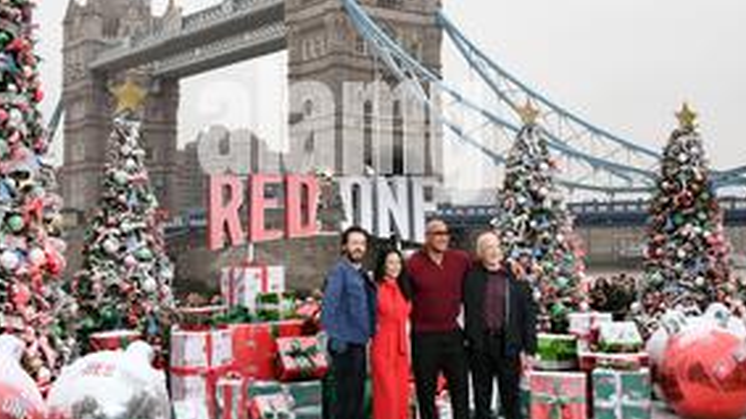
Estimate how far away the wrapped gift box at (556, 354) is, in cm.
651.2
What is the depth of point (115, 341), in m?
5.756
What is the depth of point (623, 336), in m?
6.457
